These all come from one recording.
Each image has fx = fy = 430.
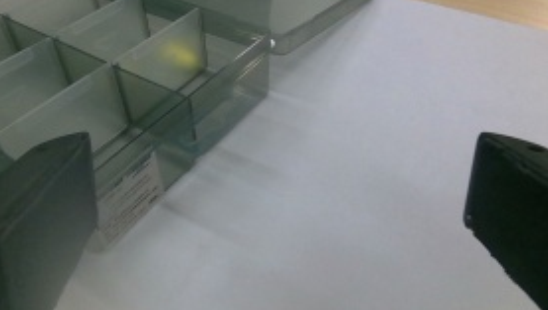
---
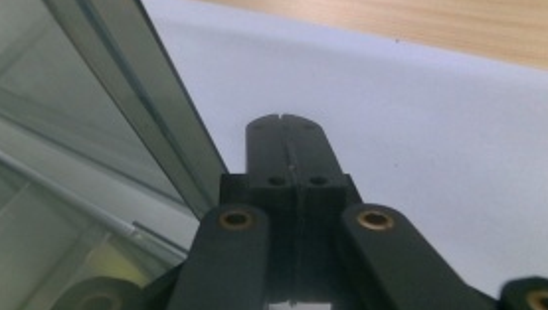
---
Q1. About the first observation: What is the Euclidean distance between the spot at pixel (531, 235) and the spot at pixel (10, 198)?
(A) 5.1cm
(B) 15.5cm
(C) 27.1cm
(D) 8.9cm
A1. (D) 8.9cm

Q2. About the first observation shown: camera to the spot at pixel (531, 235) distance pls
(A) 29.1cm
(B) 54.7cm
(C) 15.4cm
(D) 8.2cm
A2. (D) 8.2cm

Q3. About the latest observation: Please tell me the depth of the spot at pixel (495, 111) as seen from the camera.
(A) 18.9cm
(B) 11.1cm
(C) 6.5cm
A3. (A) 18.9cm

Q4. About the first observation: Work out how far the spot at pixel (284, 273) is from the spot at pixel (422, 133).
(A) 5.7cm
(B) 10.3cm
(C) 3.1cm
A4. (B) 10.3cm

